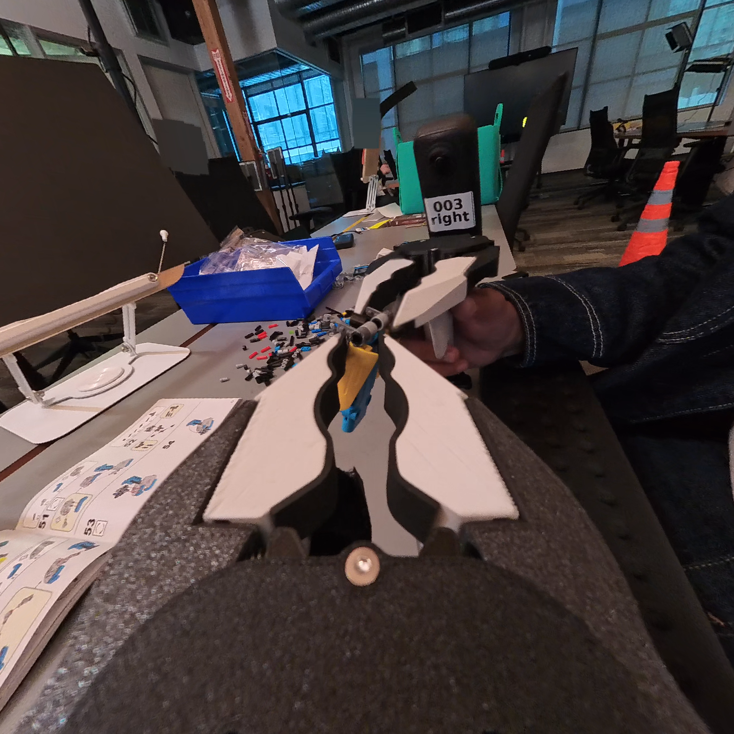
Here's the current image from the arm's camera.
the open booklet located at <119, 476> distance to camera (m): 0.298
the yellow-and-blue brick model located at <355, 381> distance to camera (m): 0.147
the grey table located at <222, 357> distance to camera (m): 0.501
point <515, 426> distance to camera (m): 0.263
